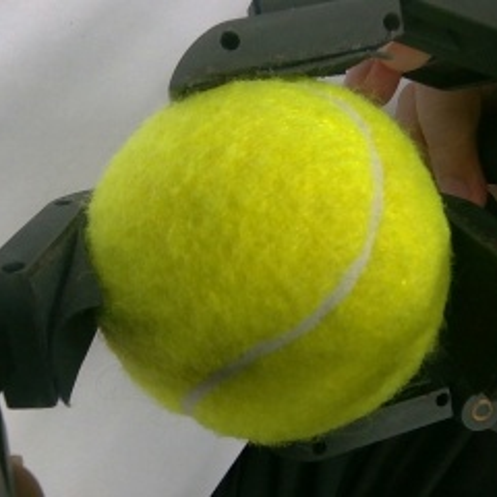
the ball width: 0.062 m.
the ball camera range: 0.068 m.
